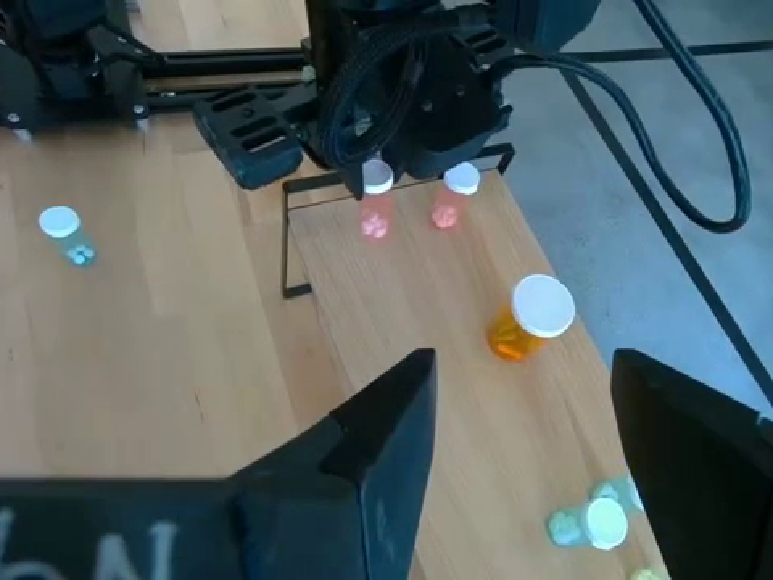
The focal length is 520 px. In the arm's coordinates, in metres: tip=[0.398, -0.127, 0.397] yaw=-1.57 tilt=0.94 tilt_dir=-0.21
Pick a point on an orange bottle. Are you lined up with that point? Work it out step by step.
Orange bottle: pixel (529, 314)
Spot straight below the gripper: (349, 547)
Error right in the picture: about 0.084 m
Error up in the picture: about 0.123 m
Picture right, in the arm's axes = (cos(yaw), sin(yaw)) = (cos(-1.57), sin(-1.57)) = (0.001, -1.000)
Picture up, in the arm's axes = (-sin(yaw), cos(yaw)) = (1.000, 0.001)
Move = error right * picture right + error up * picture up = 0.084 * (0.001, -1.000) + 0.123 * (1.000, 0.001) = (0.123, -0.084) m
Target = tip + move = (0.398, -0.127) + (0.123, -0.084) = (0.521, -0.211) m
Distance to move = sqrt(0.123^2 + (-0.084)^2) = 0.149 m
Lined up (within 0.02 m)? 0.149 >= 0.02, so no
